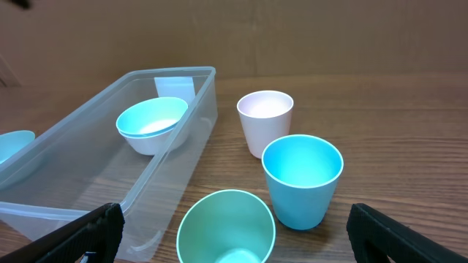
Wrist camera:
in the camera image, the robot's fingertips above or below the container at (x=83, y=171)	below
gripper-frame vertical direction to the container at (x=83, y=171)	down
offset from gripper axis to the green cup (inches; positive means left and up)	[0, -5]
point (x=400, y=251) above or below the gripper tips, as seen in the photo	below
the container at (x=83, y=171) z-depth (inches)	14
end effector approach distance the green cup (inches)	4
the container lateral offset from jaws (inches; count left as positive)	9
